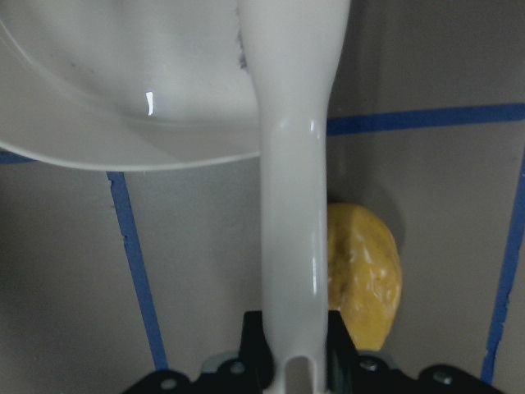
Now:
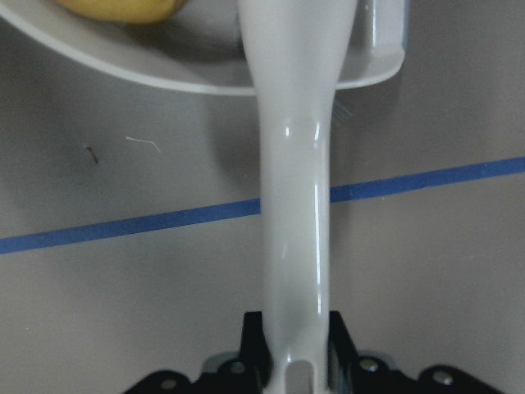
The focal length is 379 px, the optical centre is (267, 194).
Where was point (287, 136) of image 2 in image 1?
moved
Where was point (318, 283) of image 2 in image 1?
moved
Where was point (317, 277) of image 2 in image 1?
moved
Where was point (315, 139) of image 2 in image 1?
moved
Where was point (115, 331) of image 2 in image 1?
out of view
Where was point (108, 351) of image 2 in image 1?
out of view
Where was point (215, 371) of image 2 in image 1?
on the gripper
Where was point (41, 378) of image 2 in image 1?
out of view
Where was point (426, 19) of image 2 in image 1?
hidden
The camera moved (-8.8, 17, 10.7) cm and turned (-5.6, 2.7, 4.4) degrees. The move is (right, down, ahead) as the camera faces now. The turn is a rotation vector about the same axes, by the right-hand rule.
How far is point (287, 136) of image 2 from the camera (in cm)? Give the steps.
Same point in image 1: it moved, so can't triangulate
Depth by eye ≈ 12.3 cm
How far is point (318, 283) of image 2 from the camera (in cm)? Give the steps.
Same point in image 1: it moved, so can't triangulate
Depth by eye ≈ 12.8 cm
